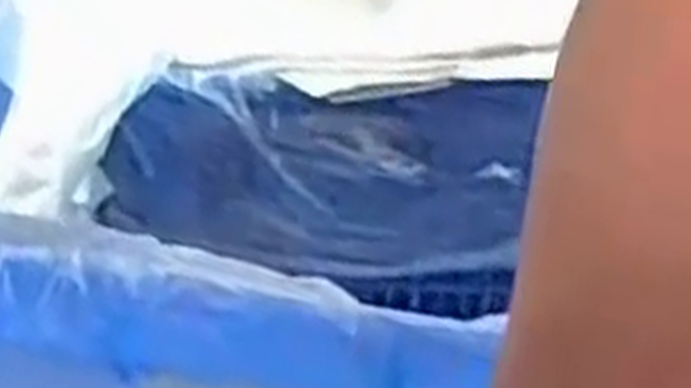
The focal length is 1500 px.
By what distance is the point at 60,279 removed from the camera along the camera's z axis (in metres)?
0.44

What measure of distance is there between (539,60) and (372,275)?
7.24 inches

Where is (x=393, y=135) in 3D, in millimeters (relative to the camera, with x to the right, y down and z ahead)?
(30, -37, 960)

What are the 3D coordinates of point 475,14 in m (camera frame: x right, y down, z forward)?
(0.090, -0.125, 1.049)

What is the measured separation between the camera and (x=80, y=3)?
49.46 inches

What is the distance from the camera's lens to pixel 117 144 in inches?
38.25

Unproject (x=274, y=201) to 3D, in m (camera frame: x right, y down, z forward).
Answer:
(-0.046, 0.005, 0.983)

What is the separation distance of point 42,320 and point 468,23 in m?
0.66

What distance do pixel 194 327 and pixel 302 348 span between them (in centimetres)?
3.2

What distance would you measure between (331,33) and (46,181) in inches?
9.94

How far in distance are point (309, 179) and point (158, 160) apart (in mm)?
99

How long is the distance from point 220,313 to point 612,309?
130mm

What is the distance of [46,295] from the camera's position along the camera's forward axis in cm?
44.0

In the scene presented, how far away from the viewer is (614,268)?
33.9cm

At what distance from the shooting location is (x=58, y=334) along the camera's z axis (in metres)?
0.44

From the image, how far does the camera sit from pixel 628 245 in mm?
336

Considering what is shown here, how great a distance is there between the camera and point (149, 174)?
978mm

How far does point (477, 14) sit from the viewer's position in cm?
104.8
